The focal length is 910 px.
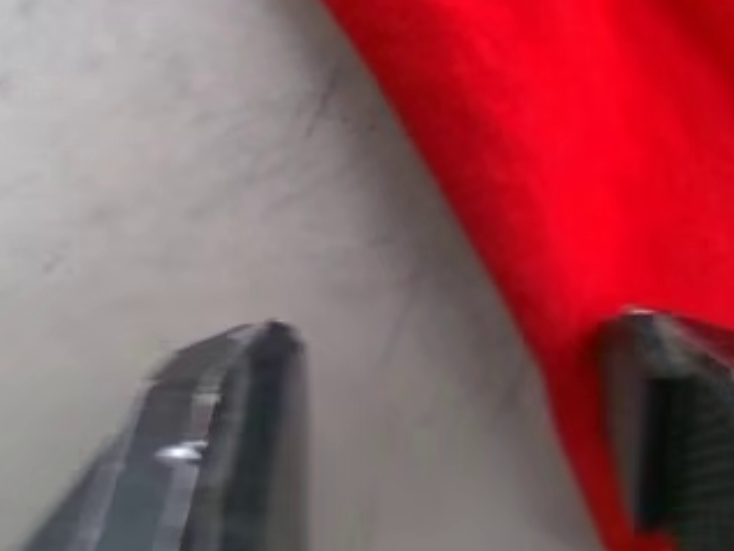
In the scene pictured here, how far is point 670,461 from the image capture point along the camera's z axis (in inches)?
3.33

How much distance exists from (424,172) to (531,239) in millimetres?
15

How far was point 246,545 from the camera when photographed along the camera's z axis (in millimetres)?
65

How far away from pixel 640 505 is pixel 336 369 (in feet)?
0.118

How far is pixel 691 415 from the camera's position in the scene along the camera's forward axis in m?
0.079

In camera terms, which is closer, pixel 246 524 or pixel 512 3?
pixel 246 524

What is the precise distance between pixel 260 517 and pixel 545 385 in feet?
0.158

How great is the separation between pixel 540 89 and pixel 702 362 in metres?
0.044

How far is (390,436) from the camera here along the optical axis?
0.335 feet

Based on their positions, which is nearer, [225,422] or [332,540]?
[225,422]

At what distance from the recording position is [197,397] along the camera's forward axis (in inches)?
2.98

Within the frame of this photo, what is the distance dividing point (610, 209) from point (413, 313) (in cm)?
2.7

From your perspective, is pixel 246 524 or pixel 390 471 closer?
pixel 246 524

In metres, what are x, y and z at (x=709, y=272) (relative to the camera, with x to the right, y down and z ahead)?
(0.042, 0.000, 0.109)

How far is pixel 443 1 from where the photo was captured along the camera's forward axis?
11.1 centimetres

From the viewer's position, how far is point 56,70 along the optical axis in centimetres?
11.2

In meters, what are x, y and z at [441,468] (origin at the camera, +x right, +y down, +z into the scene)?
(0.008, 0.022, 0.102)

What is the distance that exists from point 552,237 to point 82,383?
0.056 meters

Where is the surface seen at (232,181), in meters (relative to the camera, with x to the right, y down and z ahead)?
(-0.016, -0.011, 0.109)

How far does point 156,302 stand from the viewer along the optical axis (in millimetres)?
106

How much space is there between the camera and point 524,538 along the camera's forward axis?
0.101 meters
